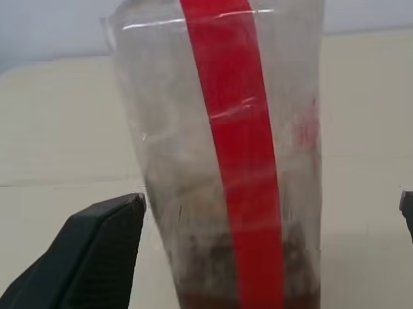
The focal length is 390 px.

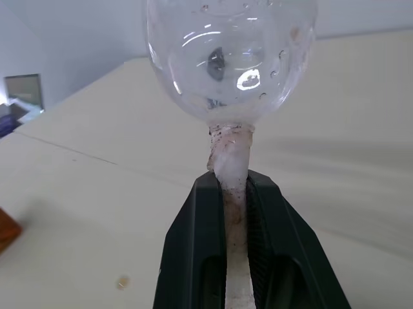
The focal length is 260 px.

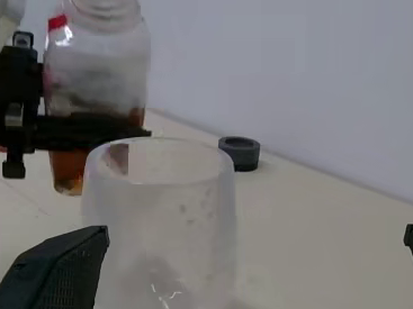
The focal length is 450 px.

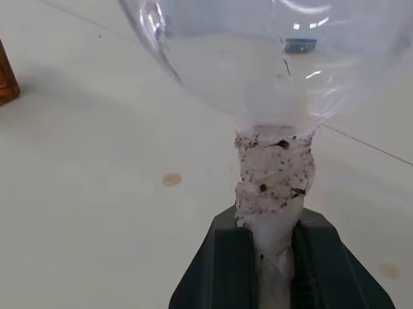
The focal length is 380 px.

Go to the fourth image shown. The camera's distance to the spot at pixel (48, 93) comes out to 30 centimetres.
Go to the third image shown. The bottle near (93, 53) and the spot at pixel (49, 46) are 2 centimetres apart.
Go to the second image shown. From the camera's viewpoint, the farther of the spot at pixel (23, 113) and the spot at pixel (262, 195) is the spot at pixel (23, 113).
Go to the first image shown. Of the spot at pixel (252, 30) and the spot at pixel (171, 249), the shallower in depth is the spot at pixel (252, 30).
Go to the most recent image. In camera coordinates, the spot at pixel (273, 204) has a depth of 7 centimetres.
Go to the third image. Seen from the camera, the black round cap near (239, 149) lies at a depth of 65 centimetres.
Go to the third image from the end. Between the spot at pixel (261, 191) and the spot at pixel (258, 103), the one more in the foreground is the spot at pixel (261, 191).
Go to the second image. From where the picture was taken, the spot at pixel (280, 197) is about 7 centimetres away.
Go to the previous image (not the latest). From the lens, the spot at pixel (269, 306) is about 35 centimetres away.
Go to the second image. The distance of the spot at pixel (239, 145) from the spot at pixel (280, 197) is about 2 centimetres.
